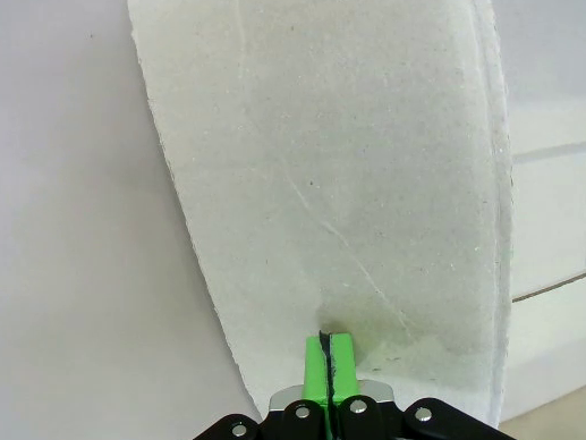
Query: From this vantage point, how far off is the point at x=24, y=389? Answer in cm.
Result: 23.0 centimeters
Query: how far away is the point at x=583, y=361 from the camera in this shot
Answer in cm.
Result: 25.7 centimeters
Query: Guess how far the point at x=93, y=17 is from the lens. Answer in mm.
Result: 160 millimeters
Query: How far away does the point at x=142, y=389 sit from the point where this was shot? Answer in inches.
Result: 9.2 inches
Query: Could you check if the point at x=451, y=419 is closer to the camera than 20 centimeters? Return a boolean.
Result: True
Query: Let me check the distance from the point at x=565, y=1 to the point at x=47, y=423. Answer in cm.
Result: 43.5 centimeters
